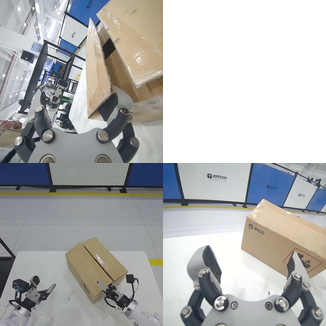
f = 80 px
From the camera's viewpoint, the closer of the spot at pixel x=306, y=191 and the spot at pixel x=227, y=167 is the spot at pixel x=227, y=167.
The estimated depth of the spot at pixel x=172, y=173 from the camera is 4.9 feet.
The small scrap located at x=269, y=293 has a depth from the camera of 0.9 feet.
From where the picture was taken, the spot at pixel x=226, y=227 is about 5.2 feet away.
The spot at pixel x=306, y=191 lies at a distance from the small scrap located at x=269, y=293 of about 12.2 feet.
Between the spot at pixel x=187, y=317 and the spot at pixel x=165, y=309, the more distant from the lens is the spot at pixel x=165, y=309.
